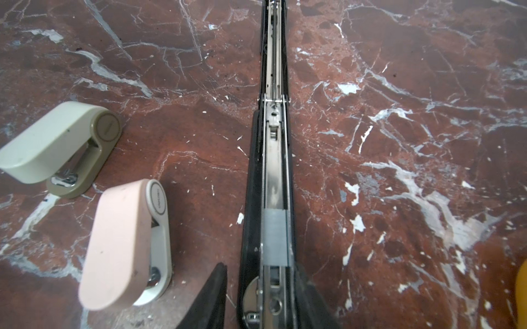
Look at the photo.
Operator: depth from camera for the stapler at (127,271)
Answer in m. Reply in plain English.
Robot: That's 0.083 metres.
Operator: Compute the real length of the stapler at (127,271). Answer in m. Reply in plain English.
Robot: close to 0.058 metres
